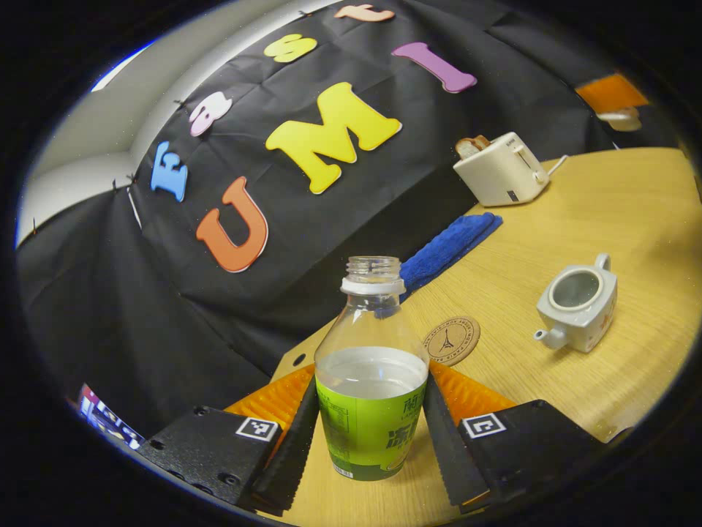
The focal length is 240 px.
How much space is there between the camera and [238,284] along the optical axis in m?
0.711

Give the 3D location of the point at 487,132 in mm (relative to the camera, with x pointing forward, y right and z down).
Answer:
(479, 375, -429)

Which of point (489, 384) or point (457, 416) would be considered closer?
point (457, 416)

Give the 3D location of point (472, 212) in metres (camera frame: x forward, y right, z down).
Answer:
(0.555, 0.325, -0.158)

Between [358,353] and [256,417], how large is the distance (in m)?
0.057

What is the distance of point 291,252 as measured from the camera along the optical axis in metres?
0.654

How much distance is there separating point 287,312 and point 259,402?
0.653 metres

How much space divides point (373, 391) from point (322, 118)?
0.708m

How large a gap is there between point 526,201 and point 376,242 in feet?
1.283

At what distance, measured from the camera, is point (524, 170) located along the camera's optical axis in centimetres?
33.5

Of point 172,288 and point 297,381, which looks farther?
point 172,288

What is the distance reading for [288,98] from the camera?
0.536m

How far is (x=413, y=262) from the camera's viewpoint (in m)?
0.504

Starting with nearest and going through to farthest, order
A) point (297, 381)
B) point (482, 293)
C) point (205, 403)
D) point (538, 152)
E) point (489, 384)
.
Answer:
1. point (297, 381)
2. point (489, 384)
3. point (482, 293)
4. point (538, 152)
5. point (205, 403)

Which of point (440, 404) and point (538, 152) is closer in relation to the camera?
point (440, 404)

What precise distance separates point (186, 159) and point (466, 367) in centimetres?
105.7

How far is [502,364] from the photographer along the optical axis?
16.1cm

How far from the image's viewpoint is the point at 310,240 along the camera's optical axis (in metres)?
0.634

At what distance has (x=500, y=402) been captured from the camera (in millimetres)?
70

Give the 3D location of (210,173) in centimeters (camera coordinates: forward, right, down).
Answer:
(65.5, -49.4, -35.4)

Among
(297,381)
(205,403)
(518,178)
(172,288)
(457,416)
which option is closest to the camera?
(457,416)

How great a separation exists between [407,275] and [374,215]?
0.213 m

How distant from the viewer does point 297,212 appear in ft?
2.047
